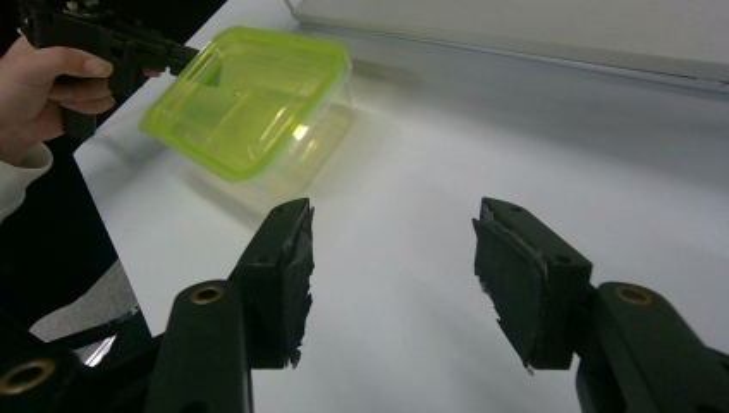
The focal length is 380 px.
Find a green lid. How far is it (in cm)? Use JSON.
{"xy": [231, 109], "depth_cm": 25.5}
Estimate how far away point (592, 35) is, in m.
0.193
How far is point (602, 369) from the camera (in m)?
0.065
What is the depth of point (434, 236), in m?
0.193
